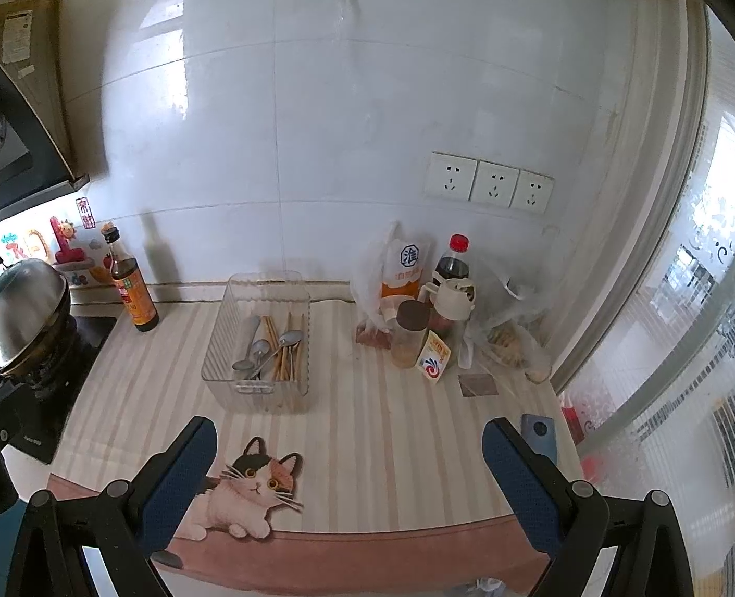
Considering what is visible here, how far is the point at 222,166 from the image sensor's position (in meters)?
0.490

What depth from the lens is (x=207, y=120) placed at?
0.430 metres

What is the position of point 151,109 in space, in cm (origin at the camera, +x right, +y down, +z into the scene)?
(-36.0, -33.8, 39.1)

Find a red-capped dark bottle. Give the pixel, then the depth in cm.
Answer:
(452, 266), 53.8 cm

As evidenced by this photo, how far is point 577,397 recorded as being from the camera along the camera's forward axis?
595mm

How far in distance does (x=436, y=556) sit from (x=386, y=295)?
437 millimetres

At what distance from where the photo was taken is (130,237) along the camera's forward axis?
55.2cm

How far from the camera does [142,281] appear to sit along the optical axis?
540mm

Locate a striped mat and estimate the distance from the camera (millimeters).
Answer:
[377, 443], 457 millimeters

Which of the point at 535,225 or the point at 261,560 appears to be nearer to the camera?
the point at 261,560

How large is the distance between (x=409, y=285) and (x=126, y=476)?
1.992ft

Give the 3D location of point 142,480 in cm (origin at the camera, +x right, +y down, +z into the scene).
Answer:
(-6.1, 4.8, 6.1)

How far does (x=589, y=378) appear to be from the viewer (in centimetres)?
56.6

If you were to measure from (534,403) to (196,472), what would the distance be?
1.974ft

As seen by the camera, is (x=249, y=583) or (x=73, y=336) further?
(x=73, y=336)

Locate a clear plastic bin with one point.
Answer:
(260, 339)

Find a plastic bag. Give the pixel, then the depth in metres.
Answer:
(398, 271), 0.581 metres

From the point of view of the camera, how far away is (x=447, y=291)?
494 millimetres

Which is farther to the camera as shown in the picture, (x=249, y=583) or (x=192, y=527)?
(x=192, y=527)

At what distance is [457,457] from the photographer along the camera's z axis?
44.6 centimetres

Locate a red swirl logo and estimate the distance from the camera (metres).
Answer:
(432,364), 0.547 metres

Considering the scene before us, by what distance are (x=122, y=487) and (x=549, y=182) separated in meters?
0.699

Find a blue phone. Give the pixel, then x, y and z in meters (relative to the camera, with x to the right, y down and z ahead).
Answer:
(538, 435), at (0.305, 0.232, 0.470)
